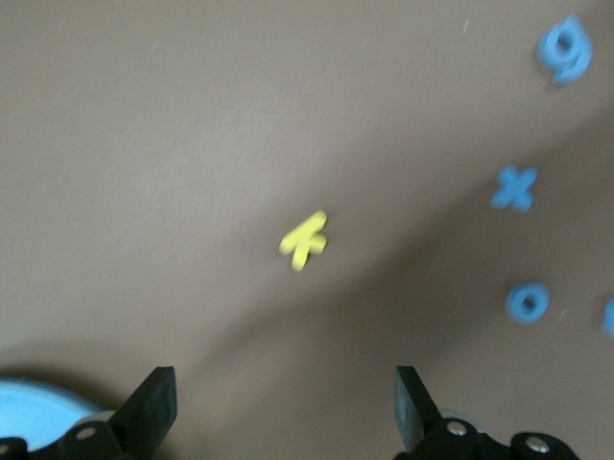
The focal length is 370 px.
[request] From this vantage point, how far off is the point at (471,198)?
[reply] 0.25m, roughly.
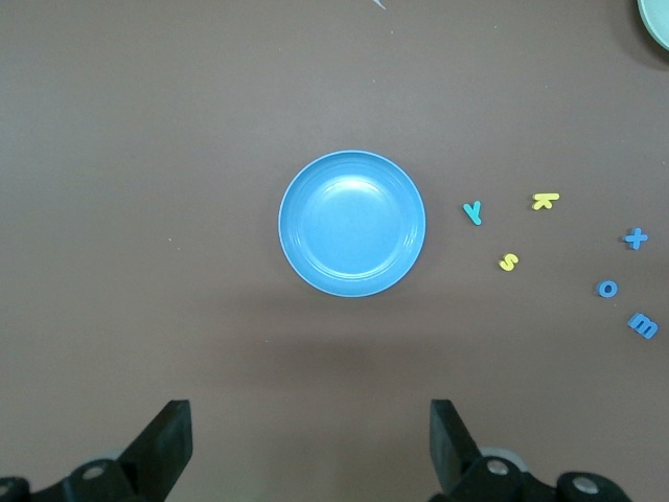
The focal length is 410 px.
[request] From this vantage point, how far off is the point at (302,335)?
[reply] 0.59m, roughly.
